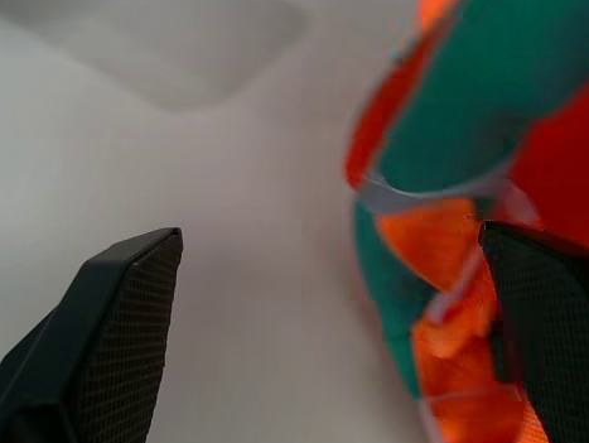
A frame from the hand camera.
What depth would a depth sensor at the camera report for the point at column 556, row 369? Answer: 7.6 cm.
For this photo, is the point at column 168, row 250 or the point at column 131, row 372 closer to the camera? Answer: The point at column 131, row 372.
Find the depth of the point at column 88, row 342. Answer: 6.3 cm.
